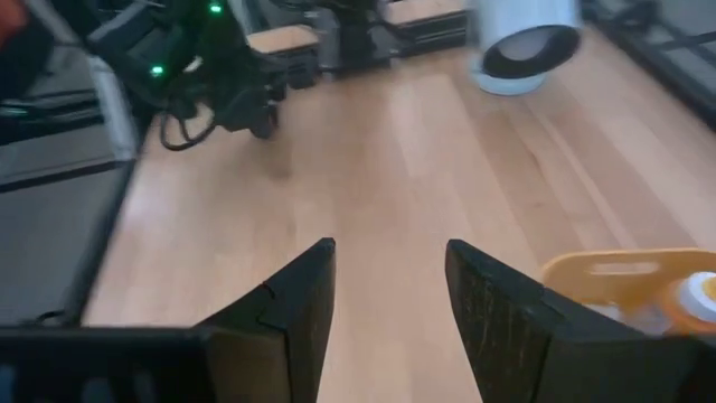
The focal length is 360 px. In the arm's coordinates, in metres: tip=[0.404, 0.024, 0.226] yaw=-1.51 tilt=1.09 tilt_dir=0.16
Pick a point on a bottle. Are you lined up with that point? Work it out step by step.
Bottle: pixel (679, 314)
Spot straight below the gripper: below the picture
Offset right in the picture: about 0.169 m
Offset up in the picture: about 0.038 m
Picture right, in the arm's axes = (cos(yaw), sin(yaw)) = (cos(-1.51), sin(-1.51)) = (0.061, -0.998)
Picture up, in the arm's axes = (-sin(yaw), cos(yaw)) = (0.998, 0.061)
Move = offset right * picture right + offset up * picture up = 0.169 * (0.061, -0.998) + 0.038 * (0.998, 0.061) = (0.048, -0.166) m
New position = tip + move = (0.404, 0.024) + (0.048, -0.166) = (0.452, -0.142) m
Distance to move = sqrt(0.048^2 + (-0.166)^2) = 0.173 m
Lined up (within 0.02 m)? 0.173 >= 0.02, so no
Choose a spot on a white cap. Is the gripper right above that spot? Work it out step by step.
White cap: pixel (697, 290)
Spot straight below the gripper: below the picture
Offset right in the picture: about 0.173 m
Offset up in the picture: about 0.045 m
Picture right, in the arm's axes = (cos(yaw), sin(yaw)) = (cos(-1.51), sin(-1.51)) = (0.061, -0.998)
Picture up, in the arm's axes = (-sin(yaw), cos(yaw)) = (0.998, 0.061)
Move = offset right * picture right + offset up * picture up = 0.173 * (0.061, -0.998) + 0.045 * (0.998, 0.061) = (0.055, -0.170) m
New position = tip + move = (0.404, 0.024) + (0.055, -0.170) = (0.459, -0.146) m
Distance to move = sqrt(0.055^2 + (-0.170)^2) = 0.179 m
Lined up (within 0.02 m)? 0.179 >= 0.02, so no
